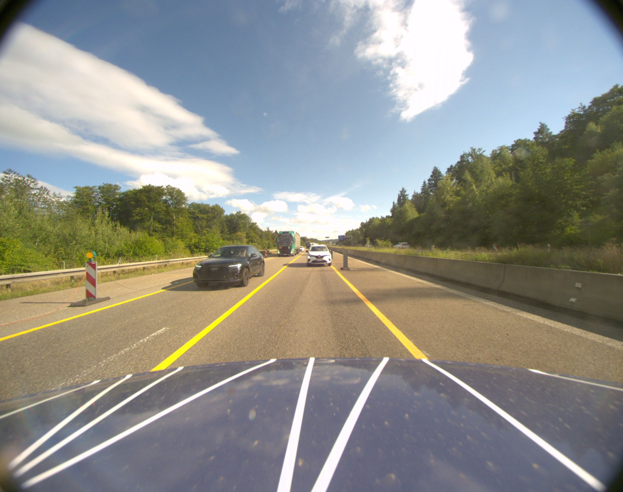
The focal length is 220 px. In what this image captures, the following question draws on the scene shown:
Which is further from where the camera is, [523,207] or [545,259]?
[523,207]

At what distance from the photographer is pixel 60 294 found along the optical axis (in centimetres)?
844

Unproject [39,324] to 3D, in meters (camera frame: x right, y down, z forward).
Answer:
(-6.35, 1.76, 5.09)

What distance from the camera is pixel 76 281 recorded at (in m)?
9.94

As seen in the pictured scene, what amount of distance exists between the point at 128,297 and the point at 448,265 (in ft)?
40.1

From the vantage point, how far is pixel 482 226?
116 feet

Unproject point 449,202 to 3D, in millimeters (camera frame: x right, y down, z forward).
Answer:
(27574, -9306, 43970)

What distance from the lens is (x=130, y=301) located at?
7.03 metres

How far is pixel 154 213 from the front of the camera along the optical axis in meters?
71.9

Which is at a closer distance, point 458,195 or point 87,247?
point 87,247

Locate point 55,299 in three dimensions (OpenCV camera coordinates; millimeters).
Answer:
(-8723, 1749, 7432)

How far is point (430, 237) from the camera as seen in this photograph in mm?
53183

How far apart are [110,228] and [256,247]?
137 ft

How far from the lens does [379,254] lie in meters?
18.9

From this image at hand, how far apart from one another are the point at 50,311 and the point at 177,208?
83.3 meters

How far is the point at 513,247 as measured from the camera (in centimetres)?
3010

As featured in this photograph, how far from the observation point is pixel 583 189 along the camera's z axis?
1014 inches

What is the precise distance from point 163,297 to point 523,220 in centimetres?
3862

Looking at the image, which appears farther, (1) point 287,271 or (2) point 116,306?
(1) point 287,271

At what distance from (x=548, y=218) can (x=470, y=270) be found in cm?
3027

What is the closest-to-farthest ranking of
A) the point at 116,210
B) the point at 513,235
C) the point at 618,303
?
the point at 618,303
the point at 513,235
the point at 116,210

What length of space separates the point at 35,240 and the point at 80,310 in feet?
92.0

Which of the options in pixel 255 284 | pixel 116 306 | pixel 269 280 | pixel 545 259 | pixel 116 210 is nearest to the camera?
pixel 545 259
